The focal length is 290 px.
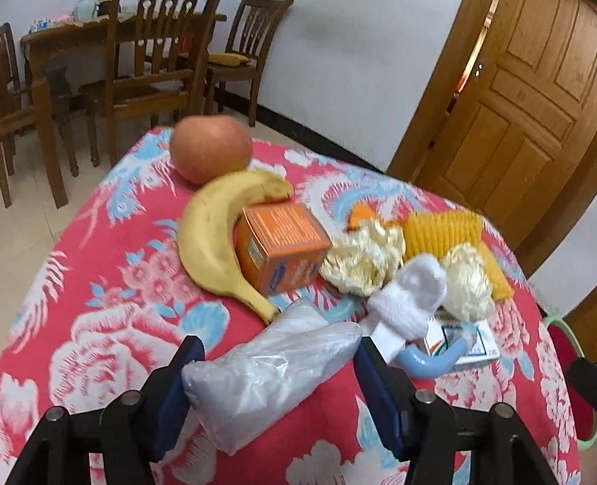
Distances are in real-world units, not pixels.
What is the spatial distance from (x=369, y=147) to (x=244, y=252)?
4.867ft

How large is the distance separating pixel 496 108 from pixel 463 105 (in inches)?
8.47

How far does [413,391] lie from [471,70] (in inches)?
72.11

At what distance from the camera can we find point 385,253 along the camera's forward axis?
0.635 ft

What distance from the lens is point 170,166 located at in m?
0.272

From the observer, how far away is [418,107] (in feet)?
3.953

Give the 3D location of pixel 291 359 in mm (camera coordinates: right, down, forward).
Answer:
(-2, 41, 95)

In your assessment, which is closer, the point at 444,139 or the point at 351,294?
the point at 351,294

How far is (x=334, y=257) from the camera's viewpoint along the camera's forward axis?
8.11 inches

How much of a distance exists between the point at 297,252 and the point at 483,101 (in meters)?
1.712

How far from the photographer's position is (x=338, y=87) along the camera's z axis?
4.690 ft

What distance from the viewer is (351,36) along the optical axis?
1.225 m

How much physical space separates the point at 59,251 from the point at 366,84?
1546 mm

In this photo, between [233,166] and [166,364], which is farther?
[233,166]

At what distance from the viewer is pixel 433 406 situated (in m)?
0.064

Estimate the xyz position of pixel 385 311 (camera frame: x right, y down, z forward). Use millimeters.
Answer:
(55, 42, 169)

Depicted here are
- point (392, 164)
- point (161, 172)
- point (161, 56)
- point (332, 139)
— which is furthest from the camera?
point (332, 139)

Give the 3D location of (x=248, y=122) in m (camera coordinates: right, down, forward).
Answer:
(-0.325, -0.815, 1.774)

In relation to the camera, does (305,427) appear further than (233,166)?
No

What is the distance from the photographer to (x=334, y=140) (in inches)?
63.28

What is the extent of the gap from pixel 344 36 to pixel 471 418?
66.65 inches

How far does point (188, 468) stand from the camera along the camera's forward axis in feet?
0.327

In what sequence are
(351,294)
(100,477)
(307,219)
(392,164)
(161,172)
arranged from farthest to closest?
1. (392,164)
2. (161,172)
3. (351,294)
4. (307,219)
5. (100,477)
